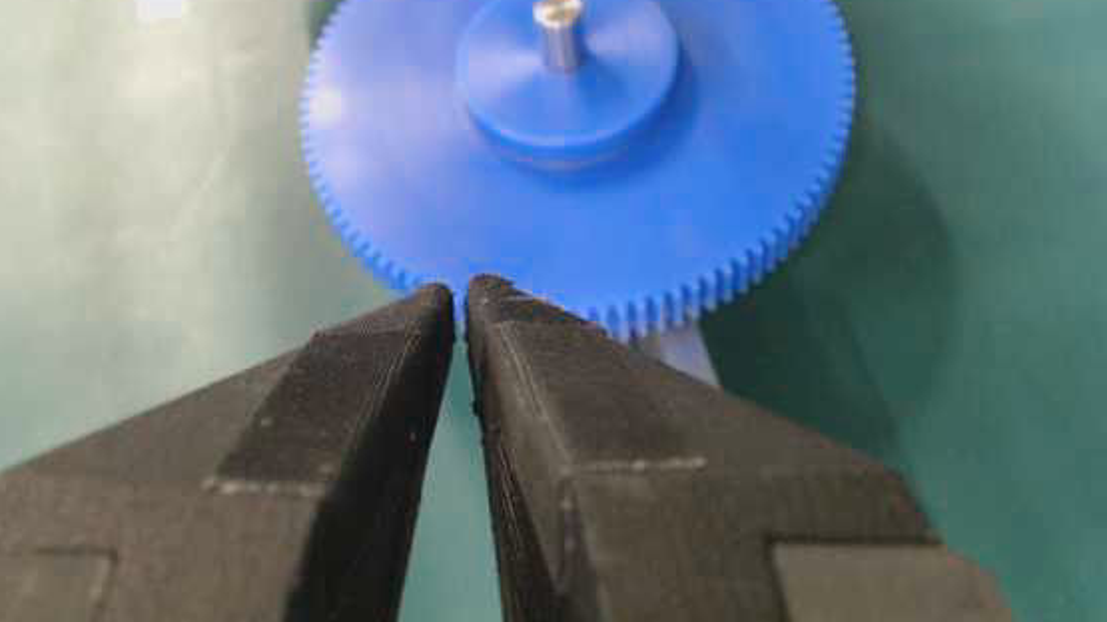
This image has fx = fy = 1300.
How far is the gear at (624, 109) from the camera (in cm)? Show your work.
Real span ≈ 15.0 cm
Edge pixels: (318, 45), (843, 155)
Span in pixels = √((843 − 318)² + (155 − 45)²) = 536 px
Depth = focal length × real span / span in pixels = 1300 × 15.0 / 536 = 36.4 cm
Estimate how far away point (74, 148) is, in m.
0.441
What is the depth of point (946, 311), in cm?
35.9
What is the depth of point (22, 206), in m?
0.432
